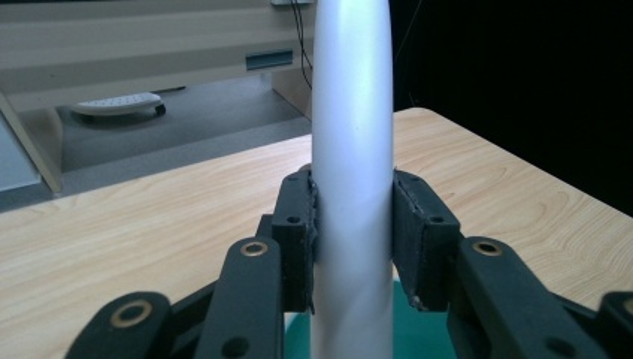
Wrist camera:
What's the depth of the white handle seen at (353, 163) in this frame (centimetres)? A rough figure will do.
9
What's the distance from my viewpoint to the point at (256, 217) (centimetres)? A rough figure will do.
31
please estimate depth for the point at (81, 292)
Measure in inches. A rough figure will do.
9
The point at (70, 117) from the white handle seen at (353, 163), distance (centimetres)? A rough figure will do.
195
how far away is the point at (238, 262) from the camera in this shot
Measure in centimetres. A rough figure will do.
7
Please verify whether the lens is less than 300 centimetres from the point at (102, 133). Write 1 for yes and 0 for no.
1
